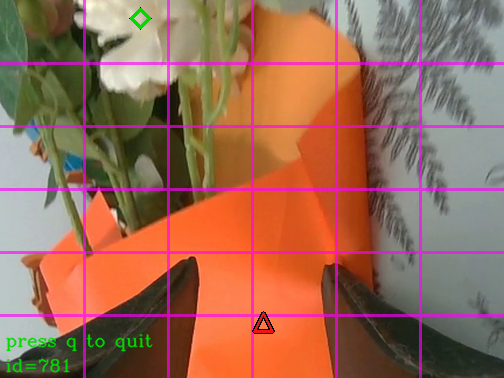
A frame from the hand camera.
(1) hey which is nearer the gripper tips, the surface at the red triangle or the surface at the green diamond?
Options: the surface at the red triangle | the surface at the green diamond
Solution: the surface at the red triangle
